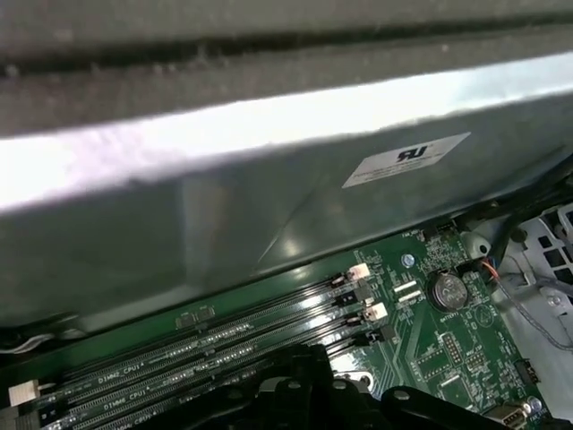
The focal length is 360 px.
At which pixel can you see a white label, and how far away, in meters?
[407,159], 0.091 meters

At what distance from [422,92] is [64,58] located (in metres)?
0.032

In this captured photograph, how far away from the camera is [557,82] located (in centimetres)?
4.3

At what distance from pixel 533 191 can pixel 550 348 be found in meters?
0.117

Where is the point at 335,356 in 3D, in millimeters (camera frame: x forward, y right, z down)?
(171, 24, 66)

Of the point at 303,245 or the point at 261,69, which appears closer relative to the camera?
the point at 261,69

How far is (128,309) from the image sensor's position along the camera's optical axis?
14.9 cm

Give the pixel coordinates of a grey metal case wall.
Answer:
[269,198]

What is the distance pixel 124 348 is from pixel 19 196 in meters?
0.148

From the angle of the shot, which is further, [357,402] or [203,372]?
[203,372]

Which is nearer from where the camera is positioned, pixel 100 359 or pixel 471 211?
pixel 100 359

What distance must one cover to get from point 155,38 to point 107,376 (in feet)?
0.506

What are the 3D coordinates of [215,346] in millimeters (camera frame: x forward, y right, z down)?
(160, -32, 57)

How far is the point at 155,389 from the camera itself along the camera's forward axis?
14.7 centimetres

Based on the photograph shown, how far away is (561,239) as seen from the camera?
0.223m

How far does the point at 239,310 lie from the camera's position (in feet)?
0.551

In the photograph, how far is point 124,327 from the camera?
0.504 ft

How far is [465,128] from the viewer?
0.273ft

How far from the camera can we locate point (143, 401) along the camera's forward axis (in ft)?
0.476
